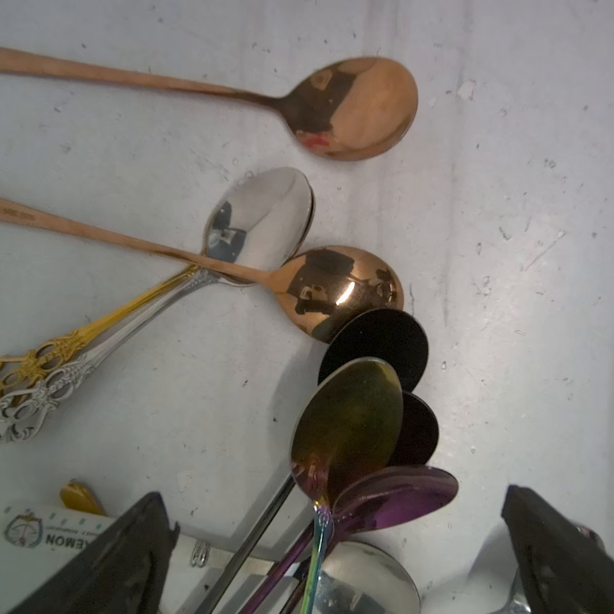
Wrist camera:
To swap the rainbow-tinted spoon at 347,421 and the rose-gold spoon at 166,82, which way should someone at the camera slide the rainbow-tinted spoon at 347,421, left or right?
Answer:
Left.
With sorted(objs, key=lambda o: o.x), would the rose-gold spoon at 166,82 appear before or after a detection at the image's centre column?
Answer:
Before.
Would the rainbow-tinted spoon at 347,421 have a bigger row number than the rose-gold spoon at 166,82 in an image array where row 0 is the top?
Answer:
Yes.
